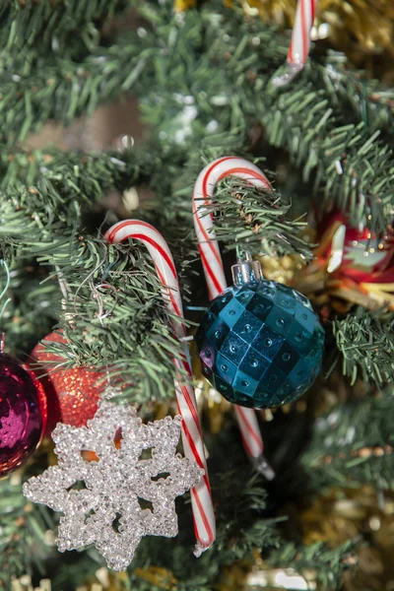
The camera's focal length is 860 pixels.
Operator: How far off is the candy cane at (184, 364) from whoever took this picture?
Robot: The camera is 38.4cm from the candy cane at (184, 364).
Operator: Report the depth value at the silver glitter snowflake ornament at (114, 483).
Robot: 37.5cm from the camera.
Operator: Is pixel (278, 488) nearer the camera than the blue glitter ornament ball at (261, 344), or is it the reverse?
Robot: Going with the blue glitter ornament ball at (261, 344).
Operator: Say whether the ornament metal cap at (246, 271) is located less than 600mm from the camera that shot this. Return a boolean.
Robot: True
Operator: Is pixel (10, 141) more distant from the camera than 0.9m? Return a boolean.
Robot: False
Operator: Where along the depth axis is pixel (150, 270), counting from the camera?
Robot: I'd say 38.2cm.
